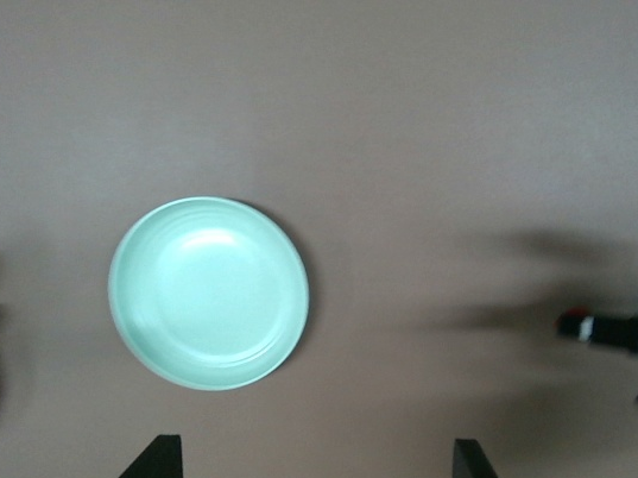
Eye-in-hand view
will need to grip the mint-green plate, how wide is it
Reply in plain English.
Answer: The span of the mint-green plate from edge to edge is 7.9 inches.
What's the camera depth reading for the mint-green plate? Reply in plain English.
Answer: The camera is separated from the mint-green plate by 18.9 inches.
